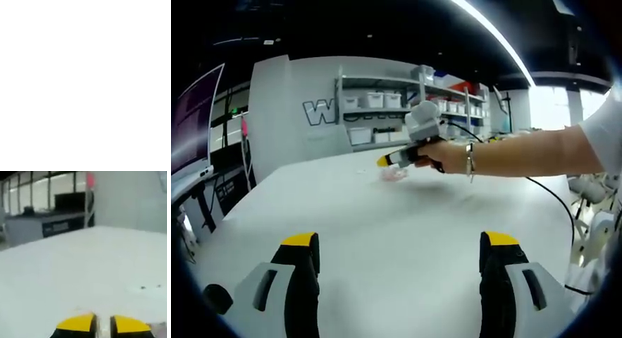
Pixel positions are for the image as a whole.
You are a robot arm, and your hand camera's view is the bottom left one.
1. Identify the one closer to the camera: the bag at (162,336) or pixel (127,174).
bag at (162,336)
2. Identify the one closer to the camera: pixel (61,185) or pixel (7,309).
pixel (7,309)
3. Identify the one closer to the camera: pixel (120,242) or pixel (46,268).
pixel (46,268)
